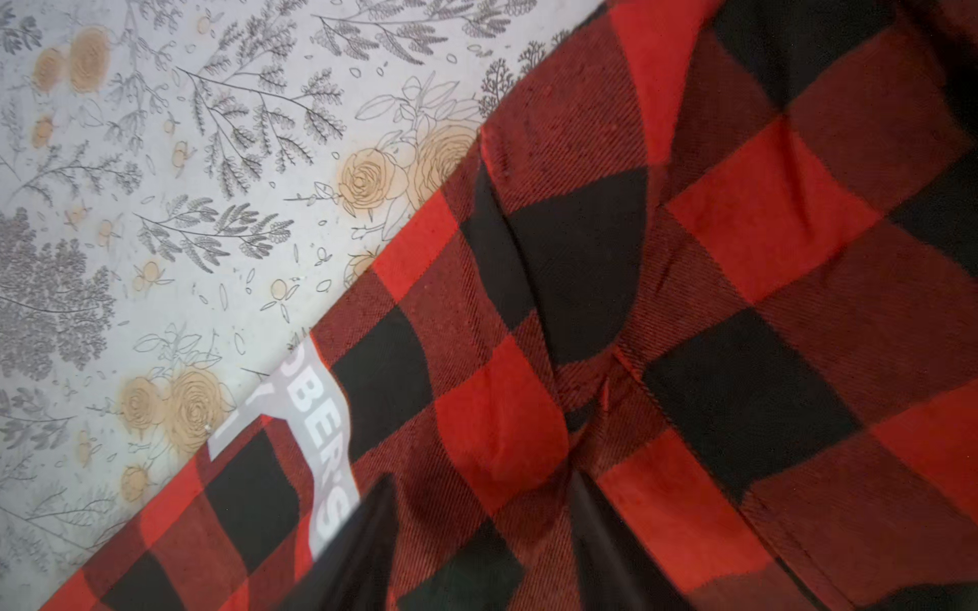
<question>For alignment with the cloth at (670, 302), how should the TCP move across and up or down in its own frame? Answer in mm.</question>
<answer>right 62 millimetres, up 36 millimetres</answer>
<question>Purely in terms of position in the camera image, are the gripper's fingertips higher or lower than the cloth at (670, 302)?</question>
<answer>lower</answer>
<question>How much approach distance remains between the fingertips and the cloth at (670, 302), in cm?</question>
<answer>3.7 centimetres</answer>
